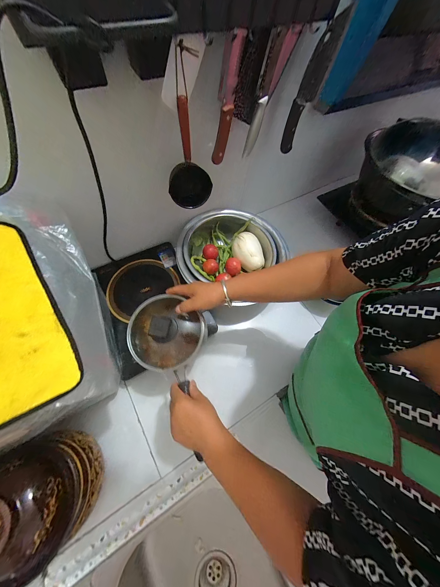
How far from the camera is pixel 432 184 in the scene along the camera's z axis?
0.535 meters

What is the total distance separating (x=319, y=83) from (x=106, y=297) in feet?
2.380

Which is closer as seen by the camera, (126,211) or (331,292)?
(331,292)

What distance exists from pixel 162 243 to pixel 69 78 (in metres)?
0.413

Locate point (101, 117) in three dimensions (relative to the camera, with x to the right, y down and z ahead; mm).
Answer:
(-223, -330, 366)

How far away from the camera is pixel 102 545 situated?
0.410 m

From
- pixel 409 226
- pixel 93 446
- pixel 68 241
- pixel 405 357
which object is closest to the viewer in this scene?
pixel 405 357

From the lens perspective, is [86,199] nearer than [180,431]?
No

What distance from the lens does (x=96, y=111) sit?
35.5cm

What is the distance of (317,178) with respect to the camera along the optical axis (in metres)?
0.851

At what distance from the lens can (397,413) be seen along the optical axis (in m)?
0.165

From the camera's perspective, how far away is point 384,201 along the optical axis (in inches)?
23.19

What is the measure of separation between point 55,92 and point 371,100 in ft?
2.556

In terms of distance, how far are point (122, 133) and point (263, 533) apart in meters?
0.697

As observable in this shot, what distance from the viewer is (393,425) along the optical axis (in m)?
0.164

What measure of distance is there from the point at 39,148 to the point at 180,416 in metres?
0.578

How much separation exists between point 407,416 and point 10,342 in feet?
1.355

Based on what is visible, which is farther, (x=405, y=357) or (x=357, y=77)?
(x=357, y=77)

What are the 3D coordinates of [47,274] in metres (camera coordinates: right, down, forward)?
(-0.269, -0.029, 0.303)

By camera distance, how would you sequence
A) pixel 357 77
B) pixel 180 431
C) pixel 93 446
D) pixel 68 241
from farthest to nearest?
pixel 357 77, pixel 93 446, pixel 68 241, pixel 180 431

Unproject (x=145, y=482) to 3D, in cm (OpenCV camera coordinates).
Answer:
(-17.9, 45.2, 46.7)

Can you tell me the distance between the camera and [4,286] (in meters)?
0.268

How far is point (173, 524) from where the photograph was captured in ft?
1.796
